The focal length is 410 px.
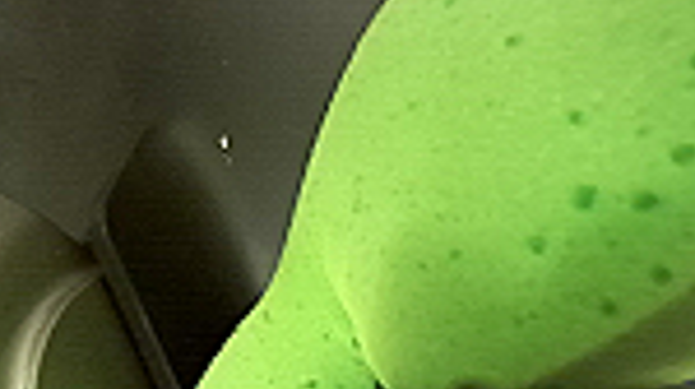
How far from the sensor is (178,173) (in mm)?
192

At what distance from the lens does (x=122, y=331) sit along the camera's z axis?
0.162 meters

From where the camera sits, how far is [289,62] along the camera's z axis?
186 millimetres

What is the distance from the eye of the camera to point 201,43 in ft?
0.655

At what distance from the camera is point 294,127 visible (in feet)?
0.613

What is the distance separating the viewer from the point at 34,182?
274 millimetres

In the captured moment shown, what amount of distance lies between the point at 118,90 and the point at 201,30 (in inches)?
3.52

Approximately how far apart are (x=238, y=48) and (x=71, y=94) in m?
0.147

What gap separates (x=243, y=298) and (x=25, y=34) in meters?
0.256

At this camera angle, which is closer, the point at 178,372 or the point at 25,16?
the point at 178,372

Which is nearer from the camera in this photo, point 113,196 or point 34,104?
point 113,196

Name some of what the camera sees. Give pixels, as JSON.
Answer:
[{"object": "bright green sponge", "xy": [521, 196]}]

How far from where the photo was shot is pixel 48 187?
0.270 m

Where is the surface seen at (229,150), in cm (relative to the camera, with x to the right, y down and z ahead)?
(-5.7, -2.1, 19.5)

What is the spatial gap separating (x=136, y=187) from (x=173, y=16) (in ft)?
0.299

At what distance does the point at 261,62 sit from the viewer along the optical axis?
0.190 metres

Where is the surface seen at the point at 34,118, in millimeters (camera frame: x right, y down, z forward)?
(-216, -53, 274)

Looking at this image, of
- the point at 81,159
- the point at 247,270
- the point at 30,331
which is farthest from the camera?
the point at 81,159
